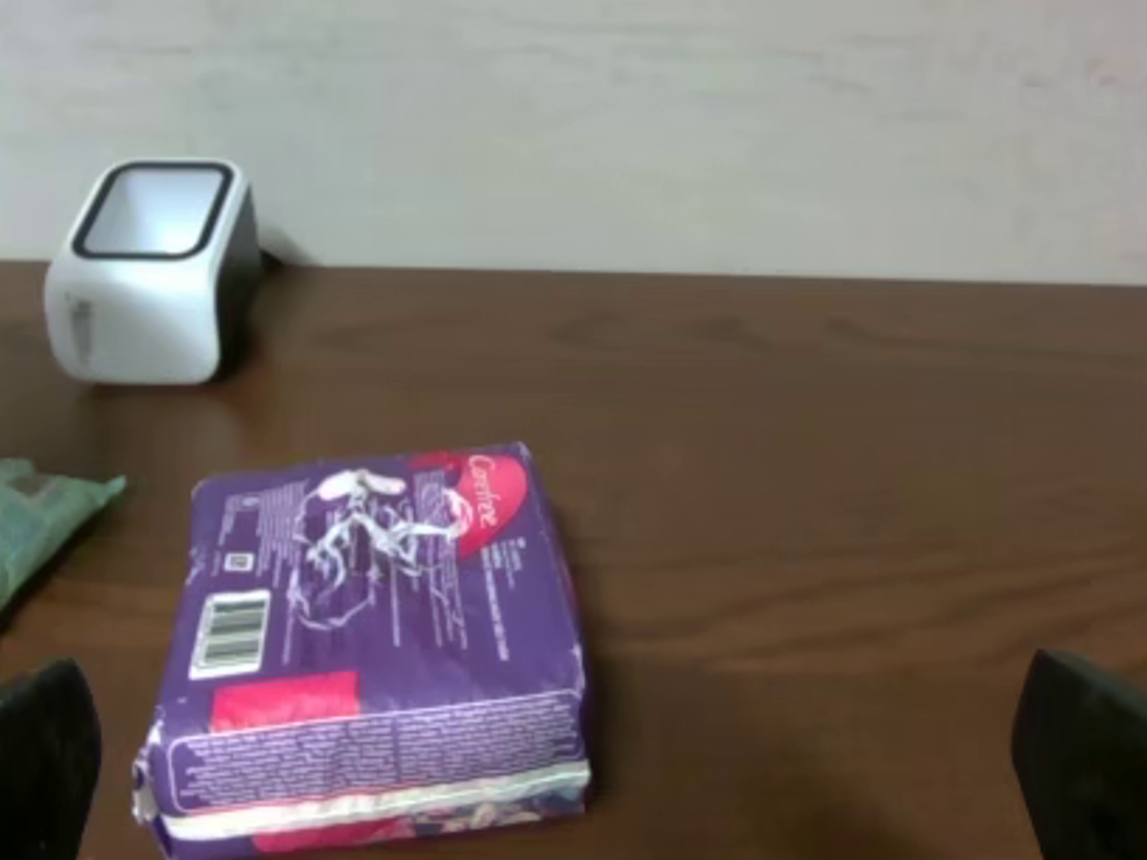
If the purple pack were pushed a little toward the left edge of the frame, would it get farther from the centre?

Yes.

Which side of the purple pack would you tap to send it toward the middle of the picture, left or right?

Left.

